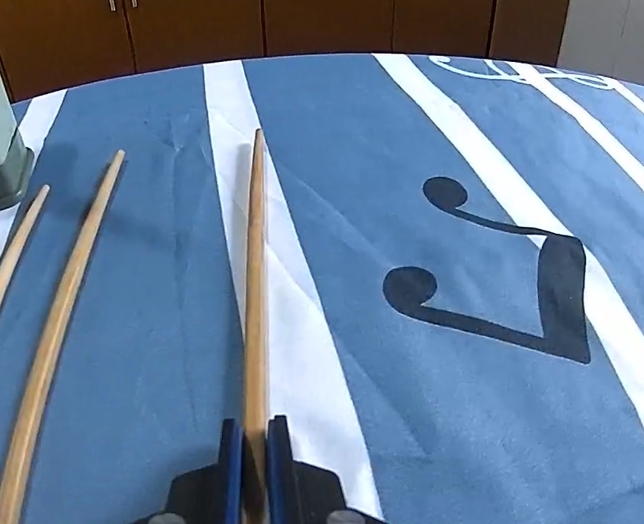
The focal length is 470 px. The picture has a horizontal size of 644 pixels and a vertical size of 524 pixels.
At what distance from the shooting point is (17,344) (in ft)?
0.467

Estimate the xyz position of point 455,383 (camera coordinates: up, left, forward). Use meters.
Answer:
(-0.038, -0.044, 0.143)

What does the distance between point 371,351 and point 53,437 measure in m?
0.106

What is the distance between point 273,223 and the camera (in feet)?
0.639

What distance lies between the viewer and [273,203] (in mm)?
204

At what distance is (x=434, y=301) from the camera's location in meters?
0.168

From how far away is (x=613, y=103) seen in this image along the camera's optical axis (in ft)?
1.176

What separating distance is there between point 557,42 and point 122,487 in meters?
2.005

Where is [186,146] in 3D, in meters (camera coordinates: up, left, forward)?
(0.063, 0.070, 0.238)

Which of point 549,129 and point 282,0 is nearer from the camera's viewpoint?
point 549,129

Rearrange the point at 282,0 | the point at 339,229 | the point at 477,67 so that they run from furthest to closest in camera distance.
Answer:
1. the point at 282,0
2. the point at 477,67
3. the point at 339,229

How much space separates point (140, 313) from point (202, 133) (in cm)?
12.9

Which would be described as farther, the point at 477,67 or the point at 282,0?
the point at 282,0

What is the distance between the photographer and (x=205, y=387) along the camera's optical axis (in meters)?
0.137

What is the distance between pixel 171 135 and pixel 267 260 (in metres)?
0.116

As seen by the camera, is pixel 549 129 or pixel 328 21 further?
pixel 328 21

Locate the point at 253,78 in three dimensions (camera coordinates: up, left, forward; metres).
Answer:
(0.128, 0.044, 0.306)

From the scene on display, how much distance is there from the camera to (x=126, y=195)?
206mm

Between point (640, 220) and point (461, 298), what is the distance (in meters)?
0.149

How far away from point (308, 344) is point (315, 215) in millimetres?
68

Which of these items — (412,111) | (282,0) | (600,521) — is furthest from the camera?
(282,0)

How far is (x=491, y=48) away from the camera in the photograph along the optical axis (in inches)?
59.59

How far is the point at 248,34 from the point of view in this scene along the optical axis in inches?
49.50
